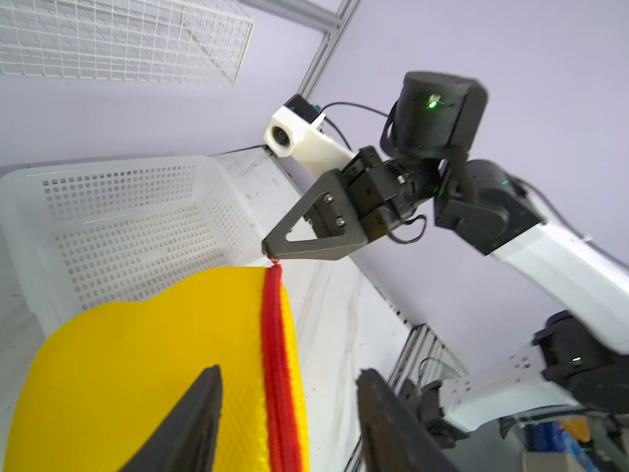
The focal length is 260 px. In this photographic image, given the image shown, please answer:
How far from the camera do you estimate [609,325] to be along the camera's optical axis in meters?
0.294

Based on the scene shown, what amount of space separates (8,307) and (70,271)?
8.0cm

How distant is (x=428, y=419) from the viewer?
492mm

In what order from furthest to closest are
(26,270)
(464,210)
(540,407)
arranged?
(540,407), (26,270), (464,210)

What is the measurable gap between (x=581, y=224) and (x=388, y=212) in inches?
22.99

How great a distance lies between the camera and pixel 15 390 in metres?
0.308

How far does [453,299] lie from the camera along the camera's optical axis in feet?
2.504

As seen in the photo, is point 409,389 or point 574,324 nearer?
point 574,324

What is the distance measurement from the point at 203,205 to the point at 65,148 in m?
0.257

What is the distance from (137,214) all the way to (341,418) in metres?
0.558

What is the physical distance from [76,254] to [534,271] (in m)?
0.631

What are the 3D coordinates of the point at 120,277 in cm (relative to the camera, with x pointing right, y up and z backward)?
(-34.0, -6.7, -43.8)

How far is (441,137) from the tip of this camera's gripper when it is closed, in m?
0.226

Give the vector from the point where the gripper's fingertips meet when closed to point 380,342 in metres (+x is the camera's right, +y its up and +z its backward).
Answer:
(0.174, -0.206, -0.607)

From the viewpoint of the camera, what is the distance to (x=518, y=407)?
395 mm

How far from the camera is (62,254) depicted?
0.403 metres

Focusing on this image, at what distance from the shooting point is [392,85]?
0.666 m

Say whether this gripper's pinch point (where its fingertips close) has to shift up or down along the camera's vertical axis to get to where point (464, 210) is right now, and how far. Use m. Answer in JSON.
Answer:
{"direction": "up", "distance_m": 0.071}

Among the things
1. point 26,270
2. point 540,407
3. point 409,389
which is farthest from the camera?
point 409,389

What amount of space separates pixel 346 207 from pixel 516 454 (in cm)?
91.3

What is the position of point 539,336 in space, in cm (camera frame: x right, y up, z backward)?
(30.3, -12.7, -38.6)

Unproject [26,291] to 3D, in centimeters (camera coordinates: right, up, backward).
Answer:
(-33.5, -6.0, -28.2)

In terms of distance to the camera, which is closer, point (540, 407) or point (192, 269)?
point (540, 407)

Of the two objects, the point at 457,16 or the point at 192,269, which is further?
the point at 457,16

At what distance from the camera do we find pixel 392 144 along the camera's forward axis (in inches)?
10.27

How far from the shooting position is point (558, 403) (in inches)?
14.17

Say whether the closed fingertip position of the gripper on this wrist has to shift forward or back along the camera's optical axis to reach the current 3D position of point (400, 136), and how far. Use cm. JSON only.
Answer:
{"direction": "forward", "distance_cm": 15.5}
